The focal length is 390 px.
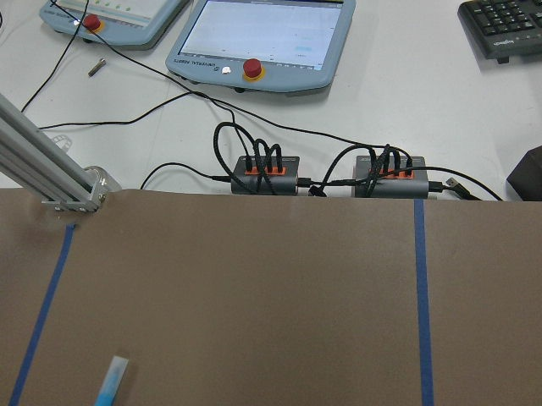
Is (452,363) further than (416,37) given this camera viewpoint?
No

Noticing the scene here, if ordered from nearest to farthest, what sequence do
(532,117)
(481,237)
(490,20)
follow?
(481,237), (532,117), (490,20)

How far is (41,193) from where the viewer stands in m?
0.45

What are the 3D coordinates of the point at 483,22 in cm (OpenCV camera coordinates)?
(34.5, -29.1, 63.1)

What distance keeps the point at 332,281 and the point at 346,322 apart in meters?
0.04

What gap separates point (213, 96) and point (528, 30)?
51.4 cm

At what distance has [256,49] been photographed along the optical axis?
670mm

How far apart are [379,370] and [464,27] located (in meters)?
0.60

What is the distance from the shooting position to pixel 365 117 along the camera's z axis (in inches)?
24.27

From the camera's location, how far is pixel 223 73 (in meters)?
0.66

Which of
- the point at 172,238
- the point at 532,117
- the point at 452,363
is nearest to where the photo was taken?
the point at 452,363

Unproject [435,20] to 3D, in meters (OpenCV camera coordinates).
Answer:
(0.289, -0.318, 0.685)

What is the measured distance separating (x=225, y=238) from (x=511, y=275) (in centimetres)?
29.4

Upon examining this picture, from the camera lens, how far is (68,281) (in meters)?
0.45

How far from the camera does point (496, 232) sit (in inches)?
15.76

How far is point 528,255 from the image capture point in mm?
386

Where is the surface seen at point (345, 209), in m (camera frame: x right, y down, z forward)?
(0.082, 0.009, 0.436)

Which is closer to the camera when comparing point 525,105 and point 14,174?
point 14,174

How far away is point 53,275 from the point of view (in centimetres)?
45.0

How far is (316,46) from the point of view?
65.2 centimetres

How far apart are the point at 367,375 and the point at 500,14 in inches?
24.05

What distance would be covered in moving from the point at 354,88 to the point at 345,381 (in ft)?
1.51

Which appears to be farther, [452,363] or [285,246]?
[285,246]
